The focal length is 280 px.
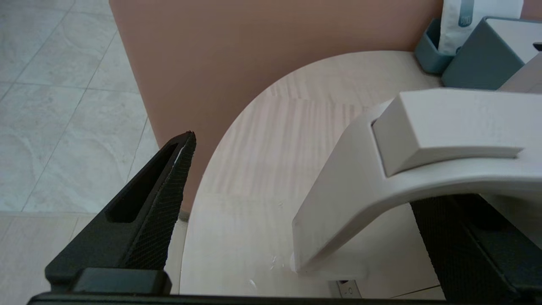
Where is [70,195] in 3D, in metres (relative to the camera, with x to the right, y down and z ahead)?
(-0.733, 0.142, 0.990)

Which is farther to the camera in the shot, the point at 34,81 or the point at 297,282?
the point at 34,81

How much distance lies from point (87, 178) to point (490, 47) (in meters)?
1.21

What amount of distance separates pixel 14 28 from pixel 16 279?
1.36 meters

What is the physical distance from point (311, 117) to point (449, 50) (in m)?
0.24

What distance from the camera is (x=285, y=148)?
0.939ft

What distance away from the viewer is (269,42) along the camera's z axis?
0.42 m

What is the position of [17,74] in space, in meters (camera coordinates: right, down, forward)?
(-1.194, -0.380, 1.276)

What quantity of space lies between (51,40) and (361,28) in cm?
171.1

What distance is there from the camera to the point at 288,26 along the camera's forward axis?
40.1cm

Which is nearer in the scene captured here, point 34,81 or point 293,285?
point 293,285

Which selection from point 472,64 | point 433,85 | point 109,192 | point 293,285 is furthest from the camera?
point 109,192

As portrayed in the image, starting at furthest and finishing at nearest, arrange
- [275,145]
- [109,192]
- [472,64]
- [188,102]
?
1. [109,192]
2. [188,102]
3. [472,64]
4. [275,145]

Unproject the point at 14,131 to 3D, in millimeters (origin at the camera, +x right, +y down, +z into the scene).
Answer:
(-1046, -97, 1104)

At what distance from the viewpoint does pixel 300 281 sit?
218 mm

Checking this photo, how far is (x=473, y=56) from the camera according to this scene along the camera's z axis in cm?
34.1

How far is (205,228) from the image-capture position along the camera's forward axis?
0.739 ft

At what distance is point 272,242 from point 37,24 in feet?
6.48

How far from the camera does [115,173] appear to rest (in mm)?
1062

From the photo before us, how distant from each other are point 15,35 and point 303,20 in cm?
177.4

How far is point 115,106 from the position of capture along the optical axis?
1.25 meters

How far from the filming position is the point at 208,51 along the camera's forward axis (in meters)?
0.43

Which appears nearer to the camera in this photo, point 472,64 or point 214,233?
point 214,233
